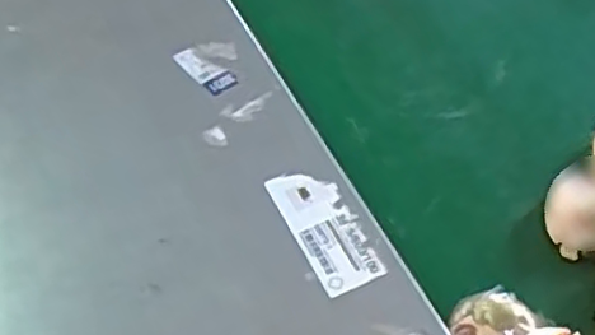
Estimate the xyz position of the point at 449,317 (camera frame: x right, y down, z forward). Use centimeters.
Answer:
(7.7, 7.5, 40.8)

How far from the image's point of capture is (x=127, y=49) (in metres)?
0.526

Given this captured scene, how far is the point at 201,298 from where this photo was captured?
405 mm

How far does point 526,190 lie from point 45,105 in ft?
0.933

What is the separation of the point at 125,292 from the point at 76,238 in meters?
0.049

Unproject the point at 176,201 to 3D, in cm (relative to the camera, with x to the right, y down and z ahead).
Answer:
(-6.3, 1.8, 44.3)

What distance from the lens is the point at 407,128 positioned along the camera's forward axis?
19.77 inches

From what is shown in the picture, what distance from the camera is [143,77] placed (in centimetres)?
50.4

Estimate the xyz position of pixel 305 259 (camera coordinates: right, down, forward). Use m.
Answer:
(0.005, 0.046, 0.412)

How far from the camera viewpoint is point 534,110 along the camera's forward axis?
0.500m

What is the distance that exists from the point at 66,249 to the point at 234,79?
0.446 ft

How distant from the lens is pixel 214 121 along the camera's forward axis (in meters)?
0.475

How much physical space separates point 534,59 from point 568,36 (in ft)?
0.105

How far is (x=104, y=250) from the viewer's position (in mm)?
433

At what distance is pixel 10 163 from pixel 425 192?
0.233 meters

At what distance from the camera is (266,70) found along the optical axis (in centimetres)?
48.6

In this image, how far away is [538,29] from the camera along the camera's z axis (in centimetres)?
53.6
